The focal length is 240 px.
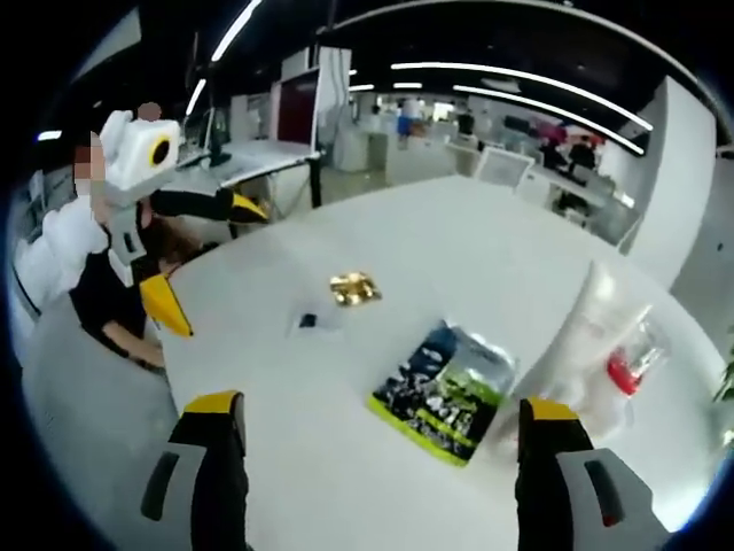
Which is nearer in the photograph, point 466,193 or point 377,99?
point 466,193

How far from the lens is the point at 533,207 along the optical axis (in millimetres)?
780

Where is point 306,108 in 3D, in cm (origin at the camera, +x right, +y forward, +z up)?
(-19.0, 46.5, 44.5)

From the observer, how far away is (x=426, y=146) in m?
2.238

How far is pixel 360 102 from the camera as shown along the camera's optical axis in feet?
11.140

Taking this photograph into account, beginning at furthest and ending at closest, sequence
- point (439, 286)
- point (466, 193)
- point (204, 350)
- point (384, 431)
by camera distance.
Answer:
point (466, 193) → point (439, 286) → point (204, 350) → point (384, 431)

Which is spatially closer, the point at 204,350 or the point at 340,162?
the point at 204,350

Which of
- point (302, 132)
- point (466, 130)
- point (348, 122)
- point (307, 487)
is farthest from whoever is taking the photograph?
point (466, 130)

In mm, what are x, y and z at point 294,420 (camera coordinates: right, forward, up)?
(-85, 198, -129)

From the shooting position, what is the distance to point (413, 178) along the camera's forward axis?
8.251 feet

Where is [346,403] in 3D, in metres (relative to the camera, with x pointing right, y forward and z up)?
(-0.035, 0.219, -0.115)

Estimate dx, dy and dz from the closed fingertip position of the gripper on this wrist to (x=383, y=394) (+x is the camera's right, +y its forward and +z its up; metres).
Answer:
(-0.011, 0.100, -0.052)

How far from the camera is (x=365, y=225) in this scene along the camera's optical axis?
0.514 metres

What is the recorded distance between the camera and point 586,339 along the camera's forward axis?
0.410 feet

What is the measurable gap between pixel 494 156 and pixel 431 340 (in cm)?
158.2

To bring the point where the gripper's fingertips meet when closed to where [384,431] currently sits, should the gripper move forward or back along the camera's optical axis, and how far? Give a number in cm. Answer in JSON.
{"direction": "forward", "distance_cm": 7.1}

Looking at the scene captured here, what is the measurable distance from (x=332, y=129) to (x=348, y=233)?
131.79 inches

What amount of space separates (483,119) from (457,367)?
4.313 m

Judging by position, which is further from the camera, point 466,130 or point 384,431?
point 466,130

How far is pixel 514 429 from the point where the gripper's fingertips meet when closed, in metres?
0.116

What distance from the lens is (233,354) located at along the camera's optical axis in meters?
0.246

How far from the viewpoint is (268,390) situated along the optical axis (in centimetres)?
21.8

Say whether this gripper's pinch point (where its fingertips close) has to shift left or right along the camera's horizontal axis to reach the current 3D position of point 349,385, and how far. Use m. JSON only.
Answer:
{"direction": "left", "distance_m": 0.046}

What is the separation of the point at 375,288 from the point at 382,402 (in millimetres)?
174

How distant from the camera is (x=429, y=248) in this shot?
454 millimetres

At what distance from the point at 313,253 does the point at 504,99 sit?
14.080 ft

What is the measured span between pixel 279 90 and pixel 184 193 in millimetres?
640
